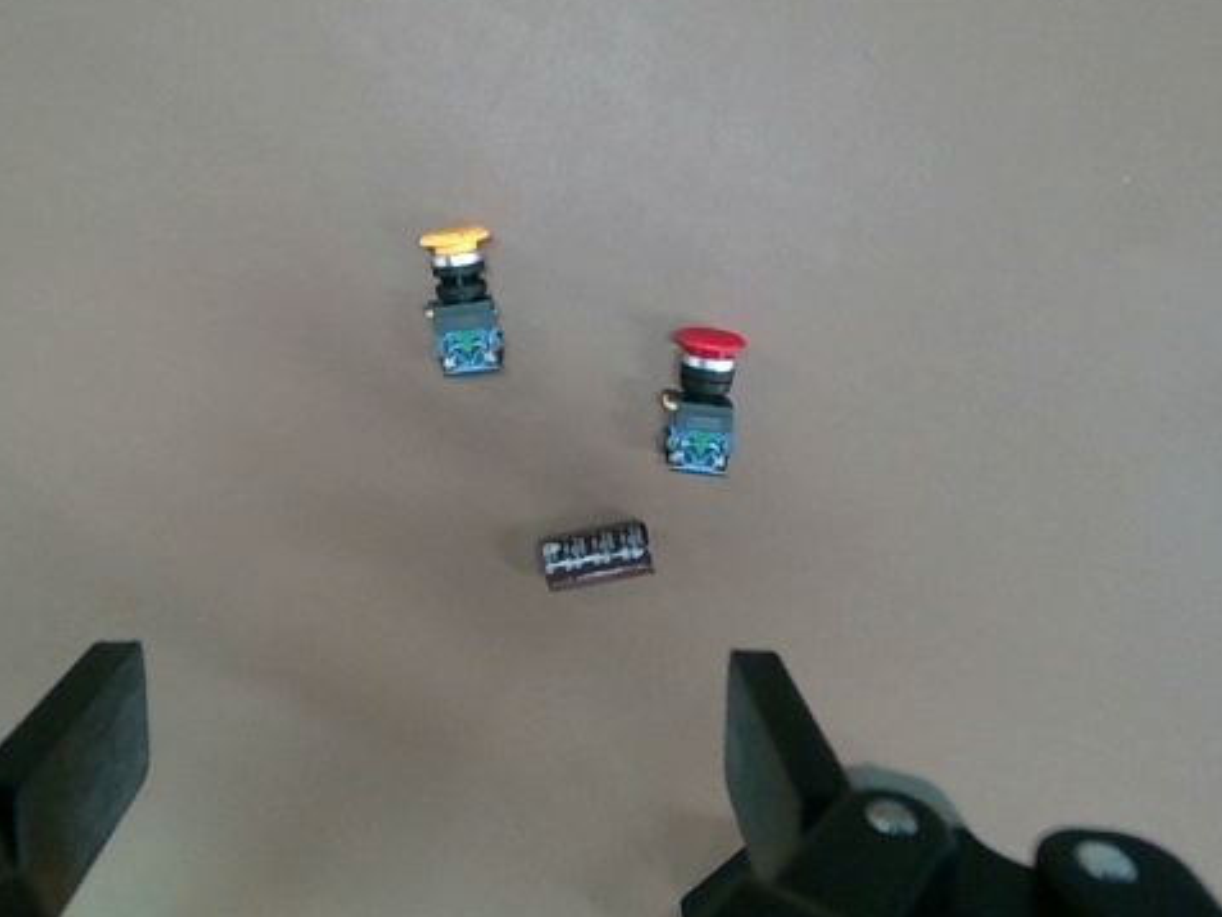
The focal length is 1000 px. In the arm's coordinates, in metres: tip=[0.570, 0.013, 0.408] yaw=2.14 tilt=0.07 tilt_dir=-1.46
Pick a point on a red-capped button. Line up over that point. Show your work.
Red-capped button: pixel (705, 341)
Where the gripper would land: (527, 354)
Offset right in the picture ≈ 0.099 m
Offset up in the picture ≈ 0.009 m
Picture right, in the arm's axes = (cos(yaw), sin(yaw)) = (cos(2.14), sin(2.14)) = (-0.539, 0.842)
Picture up, in the arm's axes = (-sin(yaw), cos(yaw)) = (-0.842, -0.539)
Move = offset right · picture right + offset up · picture up = 0.099 · (-0.539, 0.842) + 0.009 · (-0.842, -0.539) = (-0.061, 0.079) m
Target = tip + move = (0.570, 0.013) + (-0.061, 0.079) = (0.509, 0.092) m
Distance to move = √((-0.061)² + 0.079²) = 0.100 m
Lined up before moving (within 0.02 m)? 0.100 ≥ 0.02, so no
